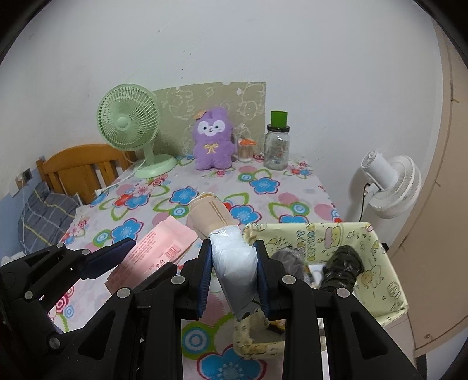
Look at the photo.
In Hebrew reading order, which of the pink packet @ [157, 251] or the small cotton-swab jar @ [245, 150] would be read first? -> the small cotton-swab jar
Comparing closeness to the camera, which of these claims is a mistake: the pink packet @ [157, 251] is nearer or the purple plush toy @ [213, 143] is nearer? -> the purple plush toy is nearer
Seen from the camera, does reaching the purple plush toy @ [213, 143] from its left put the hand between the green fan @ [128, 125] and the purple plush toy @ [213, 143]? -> yes
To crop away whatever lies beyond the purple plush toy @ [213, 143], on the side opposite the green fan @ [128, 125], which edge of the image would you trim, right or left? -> right
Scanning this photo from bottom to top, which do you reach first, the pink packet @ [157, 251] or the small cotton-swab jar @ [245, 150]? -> the pink packet
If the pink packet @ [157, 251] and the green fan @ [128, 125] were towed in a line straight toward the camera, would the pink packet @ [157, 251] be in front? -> yes
